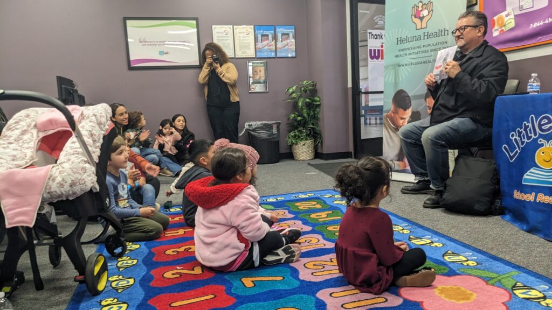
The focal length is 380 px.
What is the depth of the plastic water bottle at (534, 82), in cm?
238.9
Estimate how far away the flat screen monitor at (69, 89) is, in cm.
297.5
